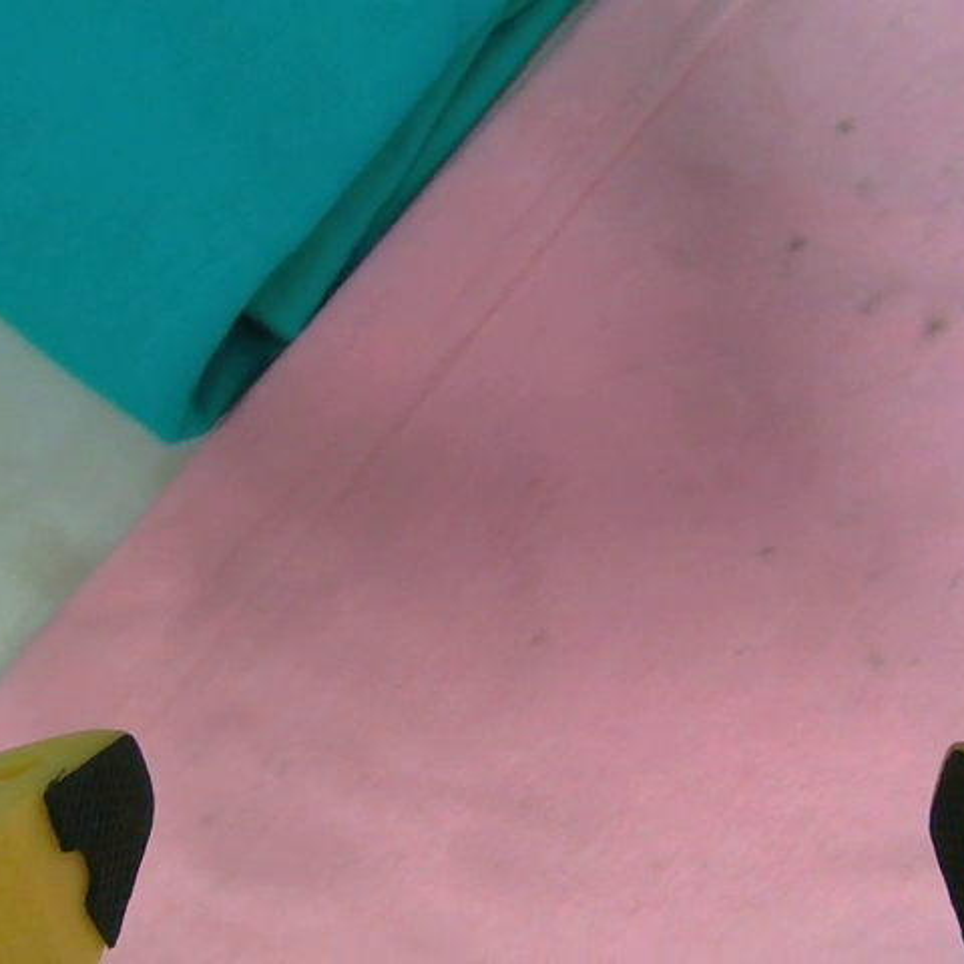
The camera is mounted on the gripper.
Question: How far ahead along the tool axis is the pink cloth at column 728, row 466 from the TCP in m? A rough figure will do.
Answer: Something like 0.07 m.

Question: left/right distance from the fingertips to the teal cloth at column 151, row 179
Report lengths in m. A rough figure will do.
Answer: Roughly 0.05 m to the left.

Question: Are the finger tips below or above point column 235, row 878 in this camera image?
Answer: The finger tips appear above point column 235, row 878 in the camera image.

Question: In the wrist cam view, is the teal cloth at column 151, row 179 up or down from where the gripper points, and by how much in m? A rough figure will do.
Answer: Offset is 0.06 m up.

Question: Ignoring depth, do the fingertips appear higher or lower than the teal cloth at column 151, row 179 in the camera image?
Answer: The fingertips are lower in the camera image.

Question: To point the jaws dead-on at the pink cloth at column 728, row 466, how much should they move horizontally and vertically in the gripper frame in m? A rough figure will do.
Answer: About 0.04 m to the right and 0.01 m up.

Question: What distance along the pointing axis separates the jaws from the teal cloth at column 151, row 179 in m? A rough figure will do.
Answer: 0.04 m from the fingertips.

